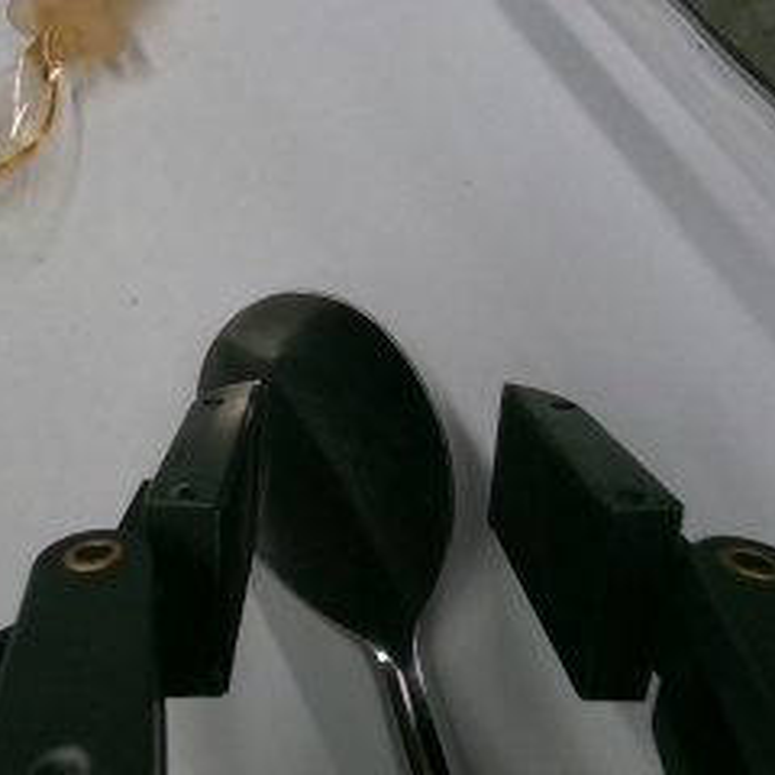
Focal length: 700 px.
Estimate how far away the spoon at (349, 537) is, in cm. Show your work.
Real span ≈ 2.6 cm
Endpoints: (268, 567), (450, 502)
Span in pixels = √((450 − 268)² + (567 − 502)²) = 193 px
Depth = focal length × real span / span in pixels = 700 × 2.6 / 193 = 9.4 cm
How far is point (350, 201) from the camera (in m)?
0.14
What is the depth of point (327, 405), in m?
0.10
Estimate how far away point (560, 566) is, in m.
0.08
